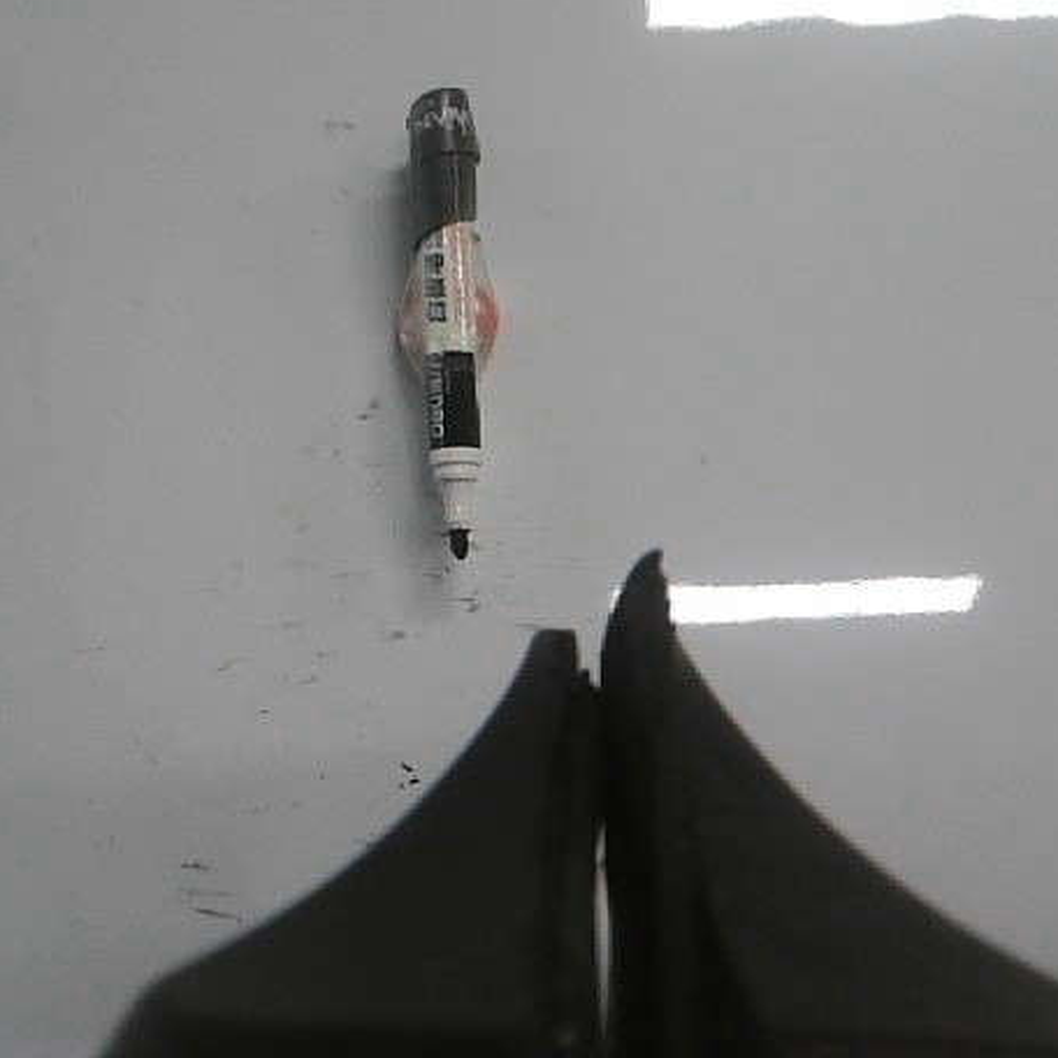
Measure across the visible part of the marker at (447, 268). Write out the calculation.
Real span ≈ 13.0 cm
Edges: (447, 89), (447, 534)
Apparent span = 534 - 89 = 445 px
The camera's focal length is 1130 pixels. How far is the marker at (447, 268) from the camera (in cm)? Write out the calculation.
Distance from the camera = focal length · real span / apparent span = 1130 · 13.0 / 445 = 33.0 cm
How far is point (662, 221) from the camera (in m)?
0.361
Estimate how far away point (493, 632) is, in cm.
33.2
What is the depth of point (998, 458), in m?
0.352
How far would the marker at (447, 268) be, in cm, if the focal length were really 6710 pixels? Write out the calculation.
Distance from the camera = focal length · real span / apparent span = 6710 · 13.0 / 445 = 196.0 cm
